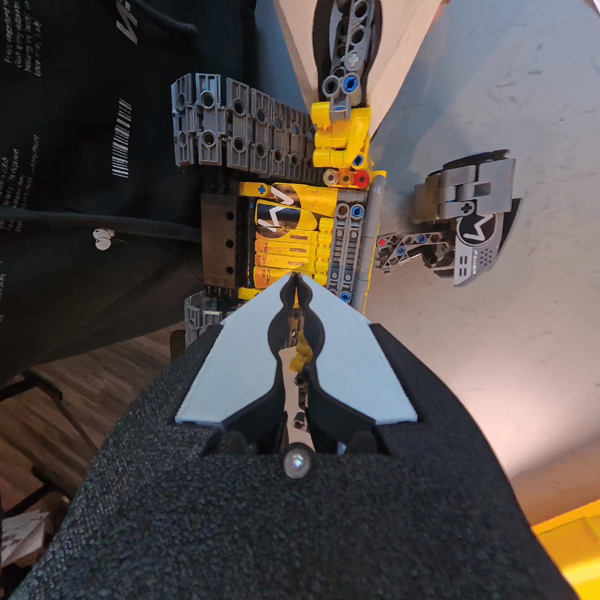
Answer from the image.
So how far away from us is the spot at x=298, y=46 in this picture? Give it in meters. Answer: The spot at x=298, y=46 is at a depth of 0.104 meters.
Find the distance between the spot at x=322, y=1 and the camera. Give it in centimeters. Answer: The estimated depth of the spot at x=322, y=1 from the camera is 9.7 centimeters.
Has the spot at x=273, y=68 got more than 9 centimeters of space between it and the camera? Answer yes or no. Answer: Yes.
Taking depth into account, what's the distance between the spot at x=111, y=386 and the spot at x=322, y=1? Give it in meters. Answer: Between the spot at x=111, y=386 and the spot at x=322, y=1, the distance is 2.113 meters.
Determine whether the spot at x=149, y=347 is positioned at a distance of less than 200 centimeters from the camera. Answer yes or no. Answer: Yes.
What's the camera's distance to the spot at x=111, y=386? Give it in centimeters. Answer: From the viewpoint of this photo, the spot at x=111, y=386 is 165.7 centimeters away.
